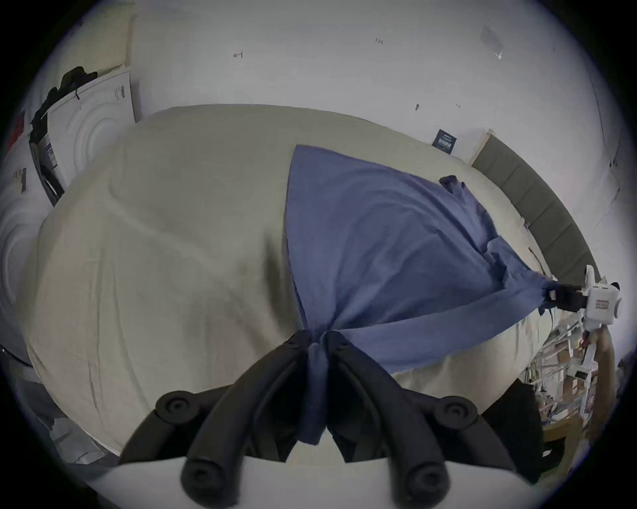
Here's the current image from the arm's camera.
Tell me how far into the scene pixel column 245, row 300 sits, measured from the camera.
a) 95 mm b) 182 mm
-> b) 182 mm
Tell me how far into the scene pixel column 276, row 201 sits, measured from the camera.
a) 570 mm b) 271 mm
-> b) 271 mm
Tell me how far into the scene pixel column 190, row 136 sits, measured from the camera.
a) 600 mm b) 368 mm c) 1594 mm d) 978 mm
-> b) 368 mm
